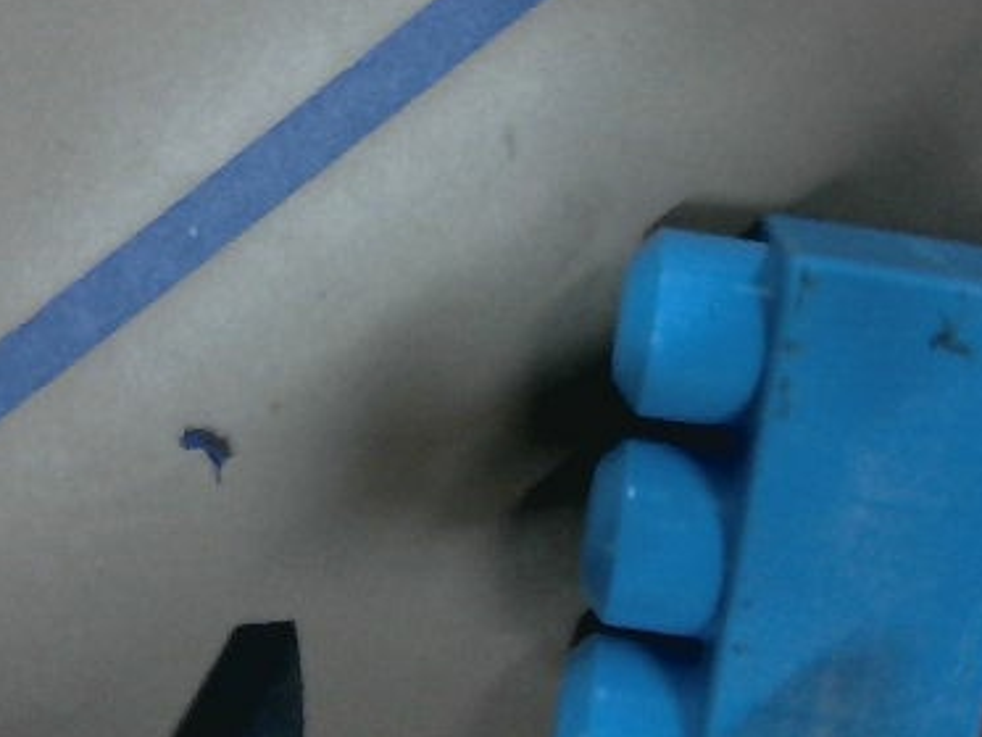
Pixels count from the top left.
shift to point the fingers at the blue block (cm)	right by 1.6, up by 0.5
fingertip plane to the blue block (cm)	0.7
